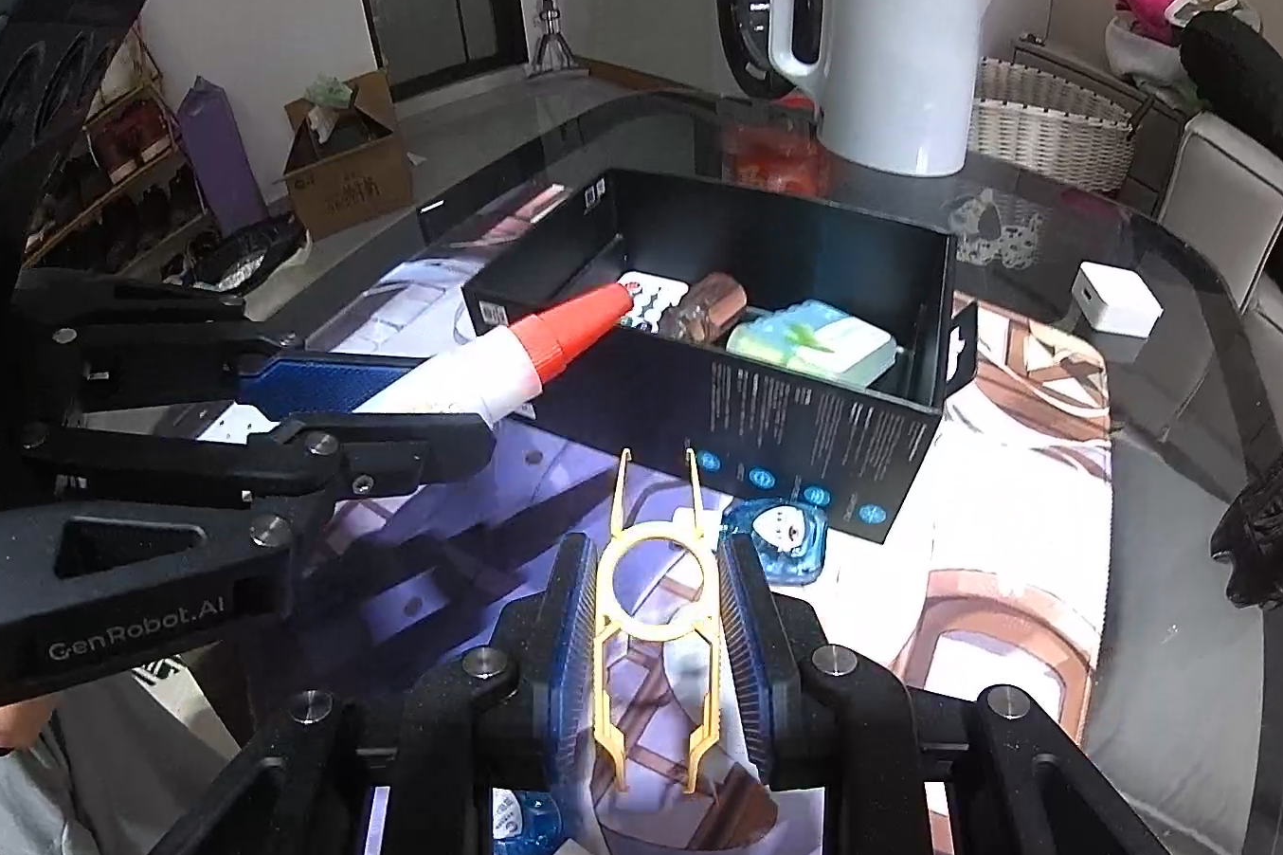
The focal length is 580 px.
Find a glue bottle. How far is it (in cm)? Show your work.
Location: (506, 365)
Edge pixels: (484, 335), (519, 409)
Size in the image = sqrt((519 - 484)^2 + (409 - 335)^2) = 82 px
Physical size: about 2.2 cm
Distance = focal length * physical size / size in the image = 580 * 2.2 / 82 = 15.6 cm
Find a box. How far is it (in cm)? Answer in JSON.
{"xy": [819, 408], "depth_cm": 17.4}
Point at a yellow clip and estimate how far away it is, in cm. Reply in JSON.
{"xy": [656, 607], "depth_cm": 19.8}
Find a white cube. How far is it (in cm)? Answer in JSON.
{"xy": [1117, 303], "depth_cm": 27.8}
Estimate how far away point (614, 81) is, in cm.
214.1
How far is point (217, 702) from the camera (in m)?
0.164
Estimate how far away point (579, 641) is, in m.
0.095
